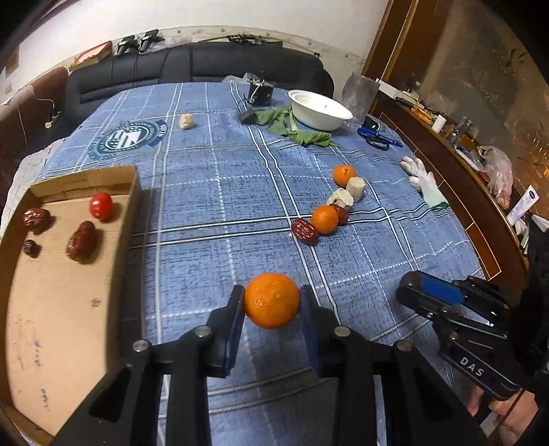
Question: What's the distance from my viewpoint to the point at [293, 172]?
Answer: It's roughly 28.3 centimetres from the lens.

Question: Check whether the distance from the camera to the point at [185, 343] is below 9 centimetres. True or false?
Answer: True.

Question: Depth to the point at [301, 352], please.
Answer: 15.2 centimetres or so.

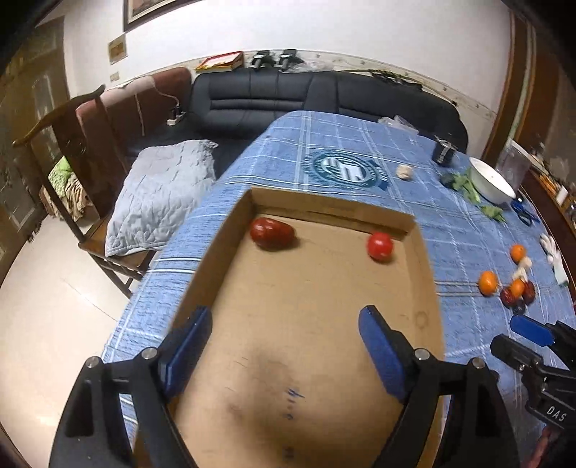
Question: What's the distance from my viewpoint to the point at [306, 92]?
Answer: It's roughly 101.4 centimetres from the lens.

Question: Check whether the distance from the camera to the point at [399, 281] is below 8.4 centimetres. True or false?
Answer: False.

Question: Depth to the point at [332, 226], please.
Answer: 25.3 centimetres or so.

